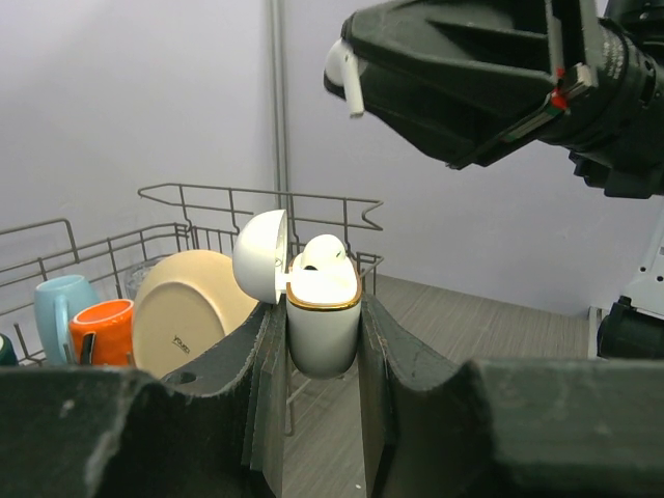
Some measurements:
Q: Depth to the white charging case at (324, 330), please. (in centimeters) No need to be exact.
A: 12 cm
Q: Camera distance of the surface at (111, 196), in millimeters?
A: 689 mm
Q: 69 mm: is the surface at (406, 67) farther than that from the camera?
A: yes
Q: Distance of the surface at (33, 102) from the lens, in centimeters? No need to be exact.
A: 57 cm
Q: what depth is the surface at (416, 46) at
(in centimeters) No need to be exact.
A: 15 cm
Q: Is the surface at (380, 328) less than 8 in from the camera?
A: yes
